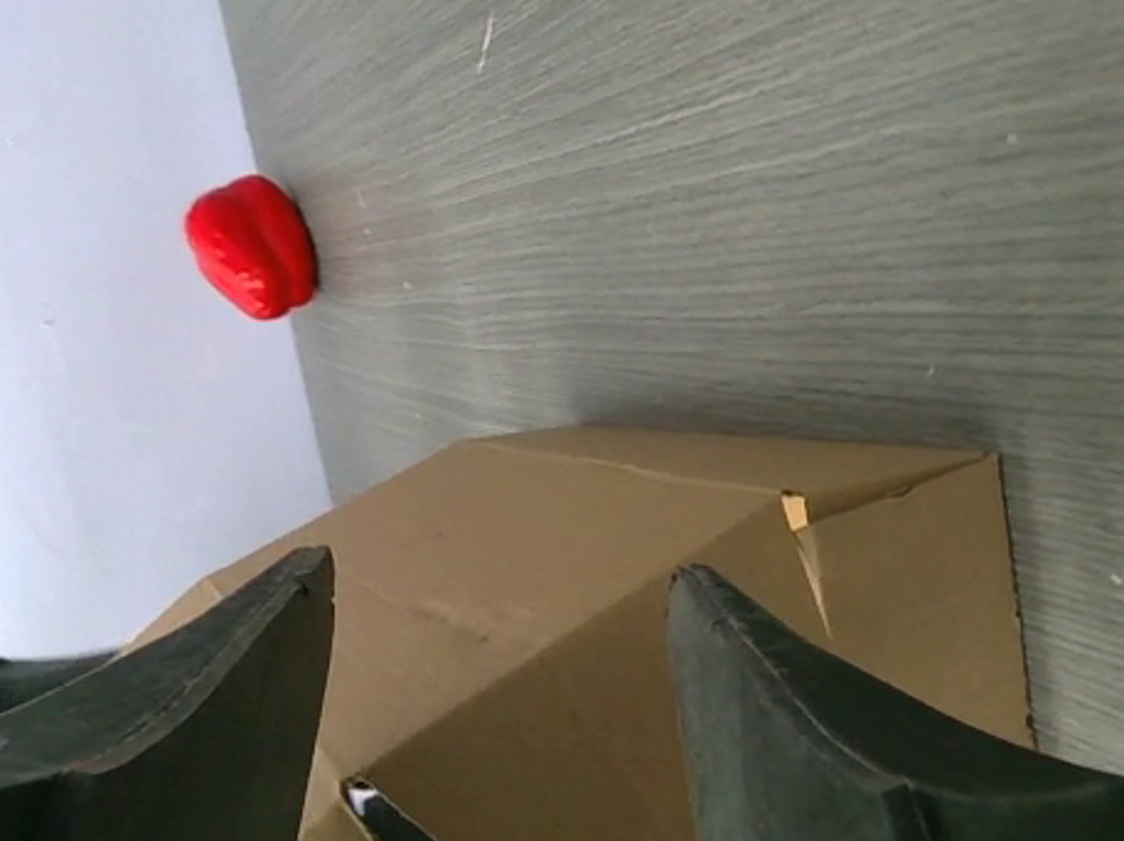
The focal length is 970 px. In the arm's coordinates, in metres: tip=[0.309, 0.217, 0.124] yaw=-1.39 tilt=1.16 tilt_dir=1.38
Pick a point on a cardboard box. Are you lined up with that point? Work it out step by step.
Cardboard box: pixel (498, 694)
Where the gripper would land if lowered vertically: (850, 475)
Gap right in the picture ≈ 0.001 m
Gap up in the picture ≈ -0.025 m
Picture right, in the arm's axes = (cos(yaw), sin(yaw)) = (cos(-1.39), sin(-1.39)) = (0.180, -0.984)
Picture up, in the arm's axes = (-sin(yaw), cos(yaw)) = (0.984, 0.180)
Move = gap right * picture right + gap up * picture up = 0.001 * (0.180, -0.984) + (-0.025) * (0.984, 0.180) = (-0.024, -0.005) m
Target = tip + move = (0.309, 0.217) + (-0.024, -0.005) = (0.285, 0.212) m
Length of the move = sqrt((-0.024)^2 + (-0.005)^2) = 0.025 m
Lined up (within 0.02 m)? 0.025 >= 0.02, so no
